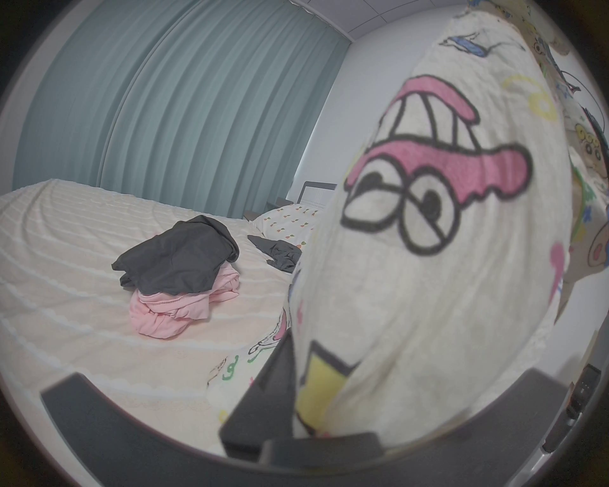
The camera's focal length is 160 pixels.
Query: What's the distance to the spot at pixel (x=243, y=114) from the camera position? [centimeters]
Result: 112.1 centimeters
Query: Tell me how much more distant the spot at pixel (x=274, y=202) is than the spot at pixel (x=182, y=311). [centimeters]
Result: 144.0 centimeters
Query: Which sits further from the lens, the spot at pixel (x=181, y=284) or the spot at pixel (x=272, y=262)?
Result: the spot at pixel (x=272, y=262)
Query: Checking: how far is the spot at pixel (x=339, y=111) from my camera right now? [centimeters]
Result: 115.2 centimeters
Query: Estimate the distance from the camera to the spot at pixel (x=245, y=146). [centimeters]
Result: 124.7 centimeters
